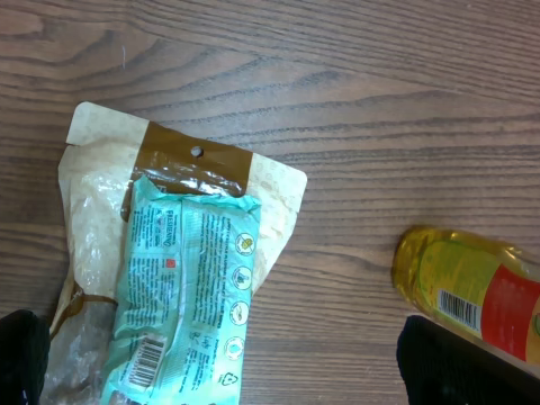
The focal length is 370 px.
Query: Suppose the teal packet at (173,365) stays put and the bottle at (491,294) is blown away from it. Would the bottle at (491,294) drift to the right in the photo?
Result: yes
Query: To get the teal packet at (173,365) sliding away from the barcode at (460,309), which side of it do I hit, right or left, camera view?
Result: right
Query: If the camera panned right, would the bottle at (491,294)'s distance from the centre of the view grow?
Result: no
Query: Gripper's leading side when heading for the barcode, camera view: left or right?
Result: right
